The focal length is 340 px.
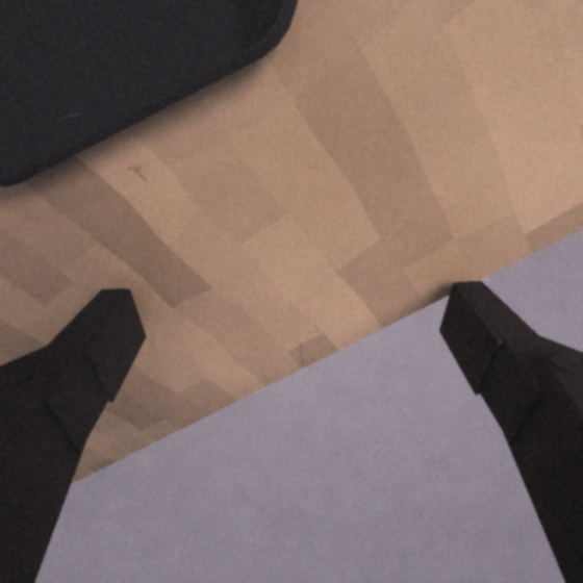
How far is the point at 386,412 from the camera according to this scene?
3.801 ft

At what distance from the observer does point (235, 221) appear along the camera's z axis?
81 mm

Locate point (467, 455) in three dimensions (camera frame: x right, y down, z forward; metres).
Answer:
(0.674, 0.626, 1.309)

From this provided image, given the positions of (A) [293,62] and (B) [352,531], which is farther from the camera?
(B) [352,531]

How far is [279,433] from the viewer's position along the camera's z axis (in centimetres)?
123.9

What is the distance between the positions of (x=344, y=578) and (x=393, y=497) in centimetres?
113.5

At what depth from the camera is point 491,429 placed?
1.207m

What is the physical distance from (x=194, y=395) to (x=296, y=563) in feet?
8.152

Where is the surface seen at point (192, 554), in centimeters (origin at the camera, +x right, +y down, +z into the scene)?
(-57.0, 150.7, 196.7)

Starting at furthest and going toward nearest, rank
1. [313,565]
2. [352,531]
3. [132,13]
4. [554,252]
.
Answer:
1. [313,565]
2. [352,531]
3. [554,252]
4. [132,13]

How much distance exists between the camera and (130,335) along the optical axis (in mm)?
87

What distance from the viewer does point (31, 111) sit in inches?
2.37

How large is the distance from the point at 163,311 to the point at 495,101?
9.1 cm

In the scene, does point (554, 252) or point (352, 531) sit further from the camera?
point (352, 531)

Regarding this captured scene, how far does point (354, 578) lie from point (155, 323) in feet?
9.165

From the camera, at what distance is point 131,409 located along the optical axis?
4.89 inches

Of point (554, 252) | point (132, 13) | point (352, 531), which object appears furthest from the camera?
point (352, 531)

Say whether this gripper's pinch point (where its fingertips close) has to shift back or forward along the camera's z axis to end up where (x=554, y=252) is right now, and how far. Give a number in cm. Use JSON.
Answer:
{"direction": "forward", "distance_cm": 70.0}

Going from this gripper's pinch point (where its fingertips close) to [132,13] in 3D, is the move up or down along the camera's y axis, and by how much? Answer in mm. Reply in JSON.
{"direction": "up", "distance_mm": 47}

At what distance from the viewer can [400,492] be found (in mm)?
1495

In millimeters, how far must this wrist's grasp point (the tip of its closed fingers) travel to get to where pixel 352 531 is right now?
2076

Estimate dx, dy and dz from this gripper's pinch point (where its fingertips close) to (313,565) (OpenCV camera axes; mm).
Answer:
(134, 1637, 1961)

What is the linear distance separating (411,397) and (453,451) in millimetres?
390

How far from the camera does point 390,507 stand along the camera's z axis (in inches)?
62.19

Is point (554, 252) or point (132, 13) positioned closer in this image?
point (132, 13)

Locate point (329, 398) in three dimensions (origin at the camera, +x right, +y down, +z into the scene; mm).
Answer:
(124, 347, 1117)

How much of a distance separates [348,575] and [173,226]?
2.758 metres
